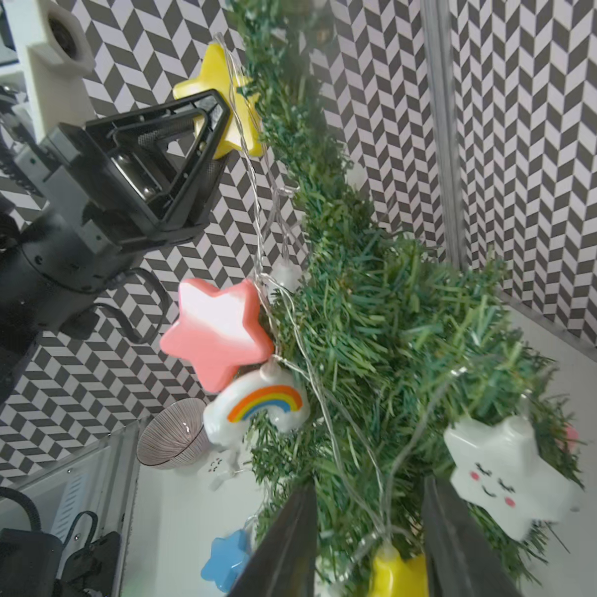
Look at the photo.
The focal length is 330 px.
Query: What distance lies between the blue star and the tips of the gripper? Write numbers in words.
Result: Seventeen inches.
